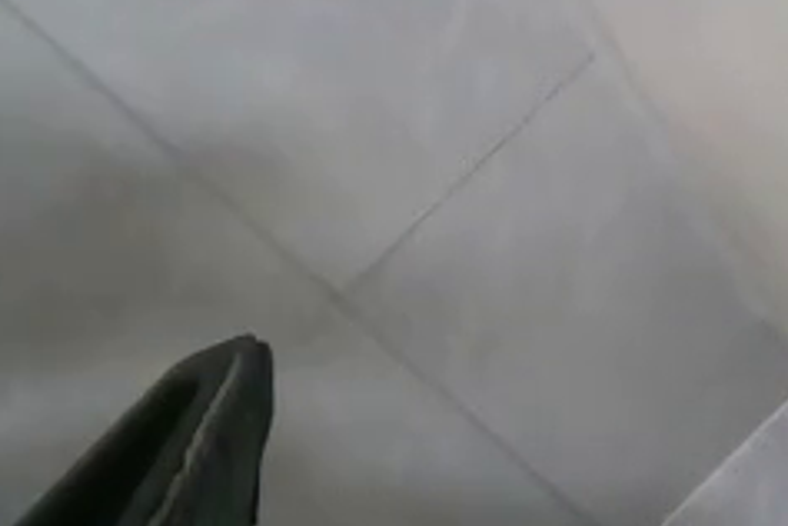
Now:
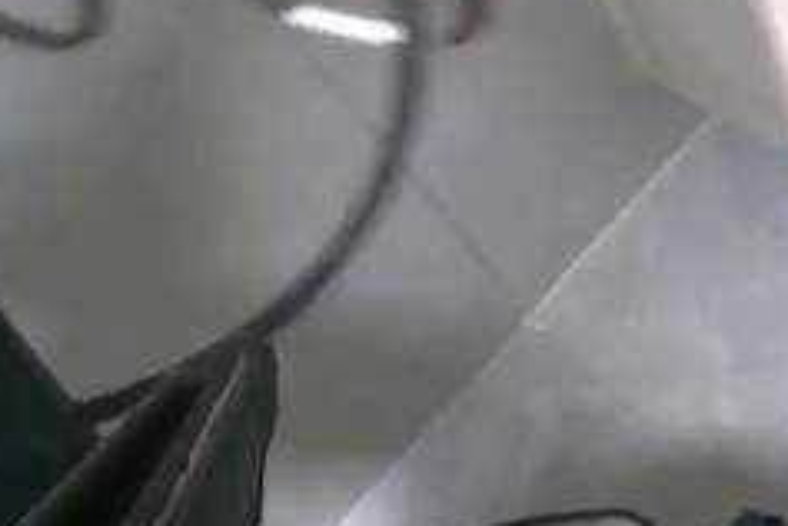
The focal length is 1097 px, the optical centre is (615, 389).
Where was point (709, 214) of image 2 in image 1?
out of view
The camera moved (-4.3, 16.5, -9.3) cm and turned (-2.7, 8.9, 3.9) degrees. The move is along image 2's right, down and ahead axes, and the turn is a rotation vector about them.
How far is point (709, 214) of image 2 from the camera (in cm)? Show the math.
Match in image 1: out of view, so can't triangulate
Estimated depth: about 96.4 cm
